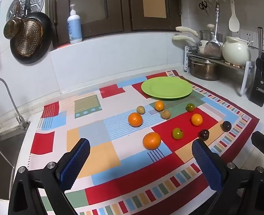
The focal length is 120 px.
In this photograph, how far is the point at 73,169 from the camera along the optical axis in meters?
0.08

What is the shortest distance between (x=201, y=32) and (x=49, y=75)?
0.80 metres

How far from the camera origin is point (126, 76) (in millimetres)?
595

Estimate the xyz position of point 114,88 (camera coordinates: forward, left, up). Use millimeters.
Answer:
(567, 85, 88)

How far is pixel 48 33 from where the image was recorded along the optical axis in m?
0.36

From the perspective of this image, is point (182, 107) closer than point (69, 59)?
Yes

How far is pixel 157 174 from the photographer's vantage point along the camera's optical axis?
0.22 metres

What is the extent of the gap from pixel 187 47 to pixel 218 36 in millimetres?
204

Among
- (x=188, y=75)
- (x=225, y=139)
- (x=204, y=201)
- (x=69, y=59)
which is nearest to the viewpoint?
(x=204, y=201)

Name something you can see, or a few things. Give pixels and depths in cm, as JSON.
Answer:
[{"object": "bare green plate", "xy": [166, 87], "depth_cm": 52.6}]

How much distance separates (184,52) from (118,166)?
2.390 ft

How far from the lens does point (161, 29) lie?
610 millimetres

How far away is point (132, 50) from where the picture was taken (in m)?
0.56

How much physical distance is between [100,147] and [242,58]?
2.088 ft

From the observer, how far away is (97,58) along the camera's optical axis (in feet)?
1.68

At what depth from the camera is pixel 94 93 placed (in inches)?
21.57

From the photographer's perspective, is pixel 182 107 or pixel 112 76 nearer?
pixel 182 107

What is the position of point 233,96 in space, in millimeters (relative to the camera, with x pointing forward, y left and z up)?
(413, -446, 45)
